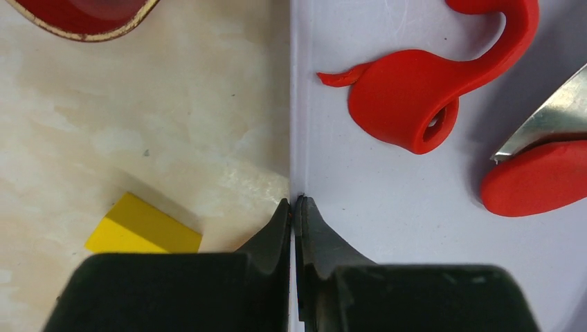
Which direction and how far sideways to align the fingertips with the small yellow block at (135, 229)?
8.2 cm left.

